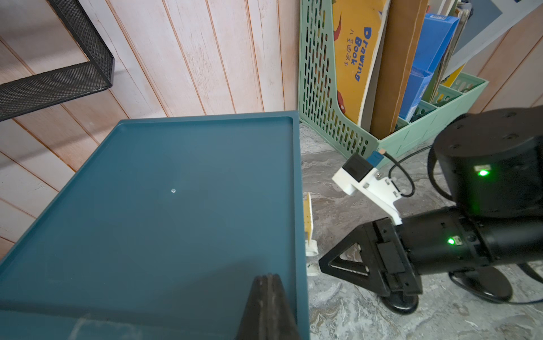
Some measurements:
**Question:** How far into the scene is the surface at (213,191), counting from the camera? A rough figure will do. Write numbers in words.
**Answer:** one hundred forty-three millimetres

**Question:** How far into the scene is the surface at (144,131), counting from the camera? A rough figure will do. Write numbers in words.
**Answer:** one hundred ninety-eight millimetres

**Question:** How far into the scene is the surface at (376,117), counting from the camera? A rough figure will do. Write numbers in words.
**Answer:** three hundred fifty-eight millimetres

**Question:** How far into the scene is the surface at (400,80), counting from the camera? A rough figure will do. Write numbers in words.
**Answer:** two hundred seventy-seven millimetres

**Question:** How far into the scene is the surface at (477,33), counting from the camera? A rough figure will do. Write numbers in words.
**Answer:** three hundred forty-nine millimetres

